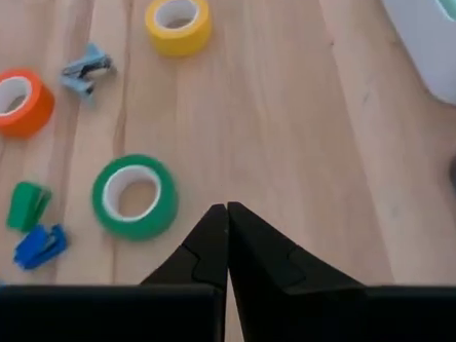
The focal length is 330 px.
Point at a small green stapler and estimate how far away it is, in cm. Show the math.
Location: (27, 203)
Edge pixels: (14, 229), (36, 184)
Apparent size = √((36 - 14)² + (229 - 184)²) = 50 px
True size ≈ 3.9 cm
Depth = focal length · true size / apparent size = 330 · 3.9 / 50 = 25.7 cm
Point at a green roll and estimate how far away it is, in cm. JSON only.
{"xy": [134, 195], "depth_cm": 26.5}
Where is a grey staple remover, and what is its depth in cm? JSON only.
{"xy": [85, 67], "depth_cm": 30.5}
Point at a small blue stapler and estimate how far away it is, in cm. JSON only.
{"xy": [39, 244], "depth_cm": 24.0}
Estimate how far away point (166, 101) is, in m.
0.299
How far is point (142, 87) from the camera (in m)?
0.310
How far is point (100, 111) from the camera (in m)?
0.306
